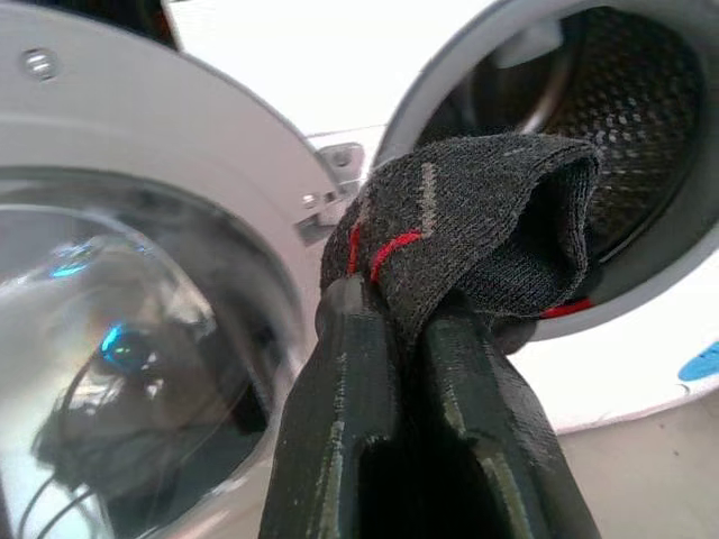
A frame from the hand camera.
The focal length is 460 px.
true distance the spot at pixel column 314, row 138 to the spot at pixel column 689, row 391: 59.9 centimeters
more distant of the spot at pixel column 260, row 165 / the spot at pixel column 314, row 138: the spot at pixel column 314, row 138
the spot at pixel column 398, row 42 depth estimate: 27.9 centimeters
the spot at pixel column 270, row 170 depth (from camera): 25.5 centimeters
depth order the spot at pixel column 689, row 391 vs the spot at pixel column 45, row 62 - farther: the spot at pixel column 689, row 391
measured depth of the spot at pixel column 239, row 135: 23.4 centimeters
